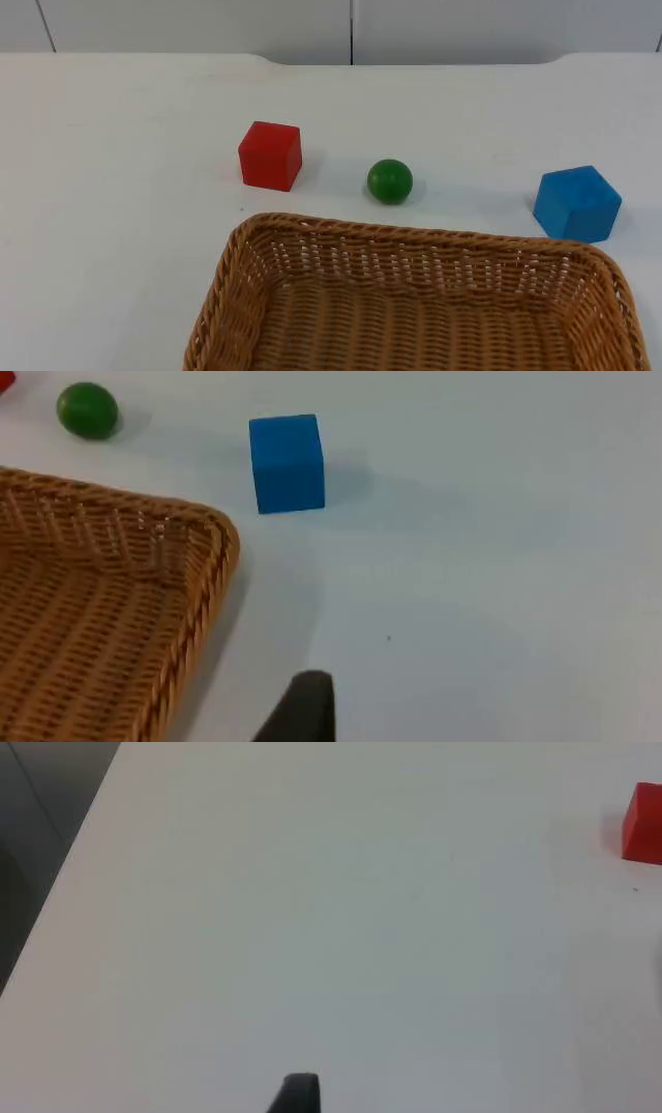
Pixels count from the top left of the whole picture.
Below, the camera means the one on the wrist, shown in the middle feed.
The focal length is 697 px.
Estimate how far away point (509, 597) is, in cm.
46.8
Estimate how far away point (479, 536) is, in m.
0.503
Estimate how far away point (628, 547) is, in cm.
49.9
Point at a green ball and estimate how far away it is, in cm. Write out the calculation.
Pixel: (87, 409)
Edge pixels: (87, 381), (87, 439)
Size in the image = 439 - 381 = 58 px
Physical size ≈ 4.3 cm
Distance from the camera = focal length * physical size / size in the image = 697 * 4.3 / 58 = 51.7 cm
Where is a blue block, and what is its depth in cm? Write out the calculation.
Pixel: (284, 463)
Edge pixels: (283, 416), (293, 512)
Size in the image = sqrt((293 - 283)^2 + (512 - 416)^2) = 97 px
Physical size ≈ 7.0 cm
Distance from the camera = focal length * physical size / size in the image = 697 * 7.0 / 97 = 50.3 cm
